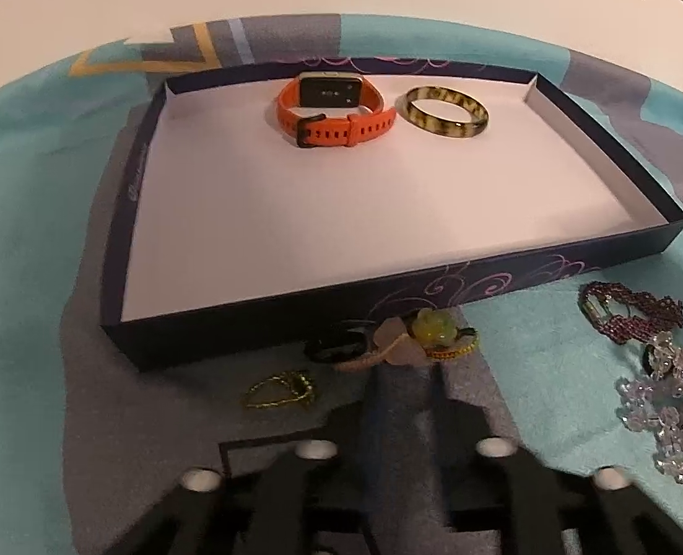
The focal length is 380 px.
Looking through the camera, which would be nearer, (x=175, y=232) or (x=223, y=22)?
(x=175, y=232)

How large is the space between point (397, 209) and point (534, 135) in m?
0.150

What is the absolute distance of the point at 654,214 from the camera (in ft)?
0.600

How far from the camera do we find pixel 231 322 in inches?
4.57

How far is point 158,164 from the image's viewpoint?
0.182 metres

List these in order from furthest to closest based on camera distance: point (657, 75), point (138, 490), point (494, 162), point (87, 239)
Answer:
point (657, 75)
point (494, 162)
point (87, 239)
point (138, 490)

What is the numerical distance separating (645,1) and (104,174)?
57.5cm

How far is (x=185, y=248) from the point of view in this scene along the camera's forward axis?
155 mm

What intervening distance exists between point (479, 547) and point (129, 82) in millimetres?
377

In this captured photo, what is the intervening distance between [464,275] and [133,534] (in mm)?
127

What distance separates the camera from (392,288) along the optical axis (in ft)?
0.411

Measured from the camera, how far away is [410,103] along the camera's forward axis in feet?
0.759

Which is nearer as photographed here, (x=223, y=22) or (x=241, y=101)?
(x=241, y=101)

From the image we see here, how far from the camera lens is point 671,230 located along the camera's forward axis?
6.20 inches

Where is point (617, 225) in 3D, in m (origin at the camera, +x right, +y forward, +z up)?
(0.170, 0.191, 0.034)

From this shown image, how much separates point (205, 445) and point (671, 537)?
0.128m

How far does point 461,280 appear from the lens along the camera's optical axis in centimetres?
13.3

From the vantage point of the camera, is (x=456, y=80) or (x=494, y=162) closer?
(x=494, y=162)

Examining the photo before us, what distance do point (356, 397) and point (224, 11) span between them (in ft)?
1.022

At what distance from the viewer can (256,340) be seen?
129mm

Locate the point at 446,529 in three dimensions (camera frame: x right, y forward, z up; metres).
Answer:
(0.030, 0.098, -0.080)

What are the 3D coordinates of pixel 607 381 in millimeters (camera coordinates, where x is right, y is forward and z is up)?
(112, 129, -46)

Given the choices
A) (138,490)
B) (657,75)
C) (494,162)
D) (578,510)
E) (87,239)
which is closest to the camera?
(578,510)
